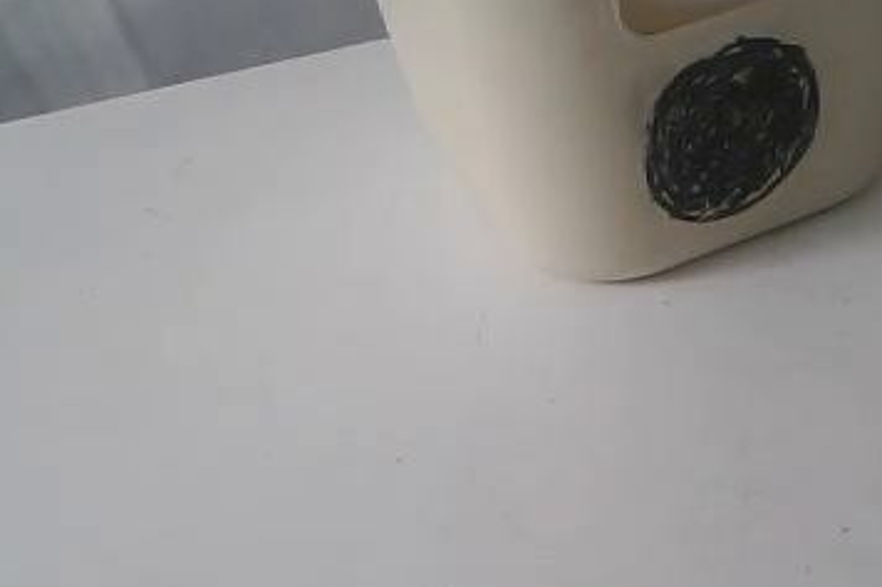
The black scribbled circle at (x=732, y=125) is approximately 6.7 cm in width.
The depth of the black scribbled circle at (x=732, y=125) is 41.9 cm.
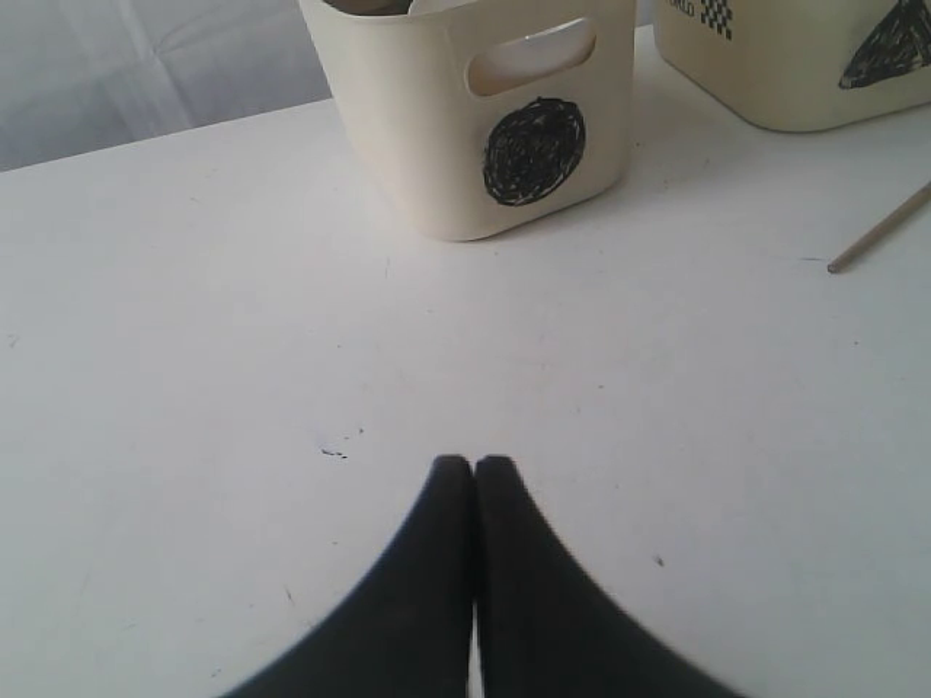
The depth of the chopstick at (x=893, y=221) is 40.9 cm.
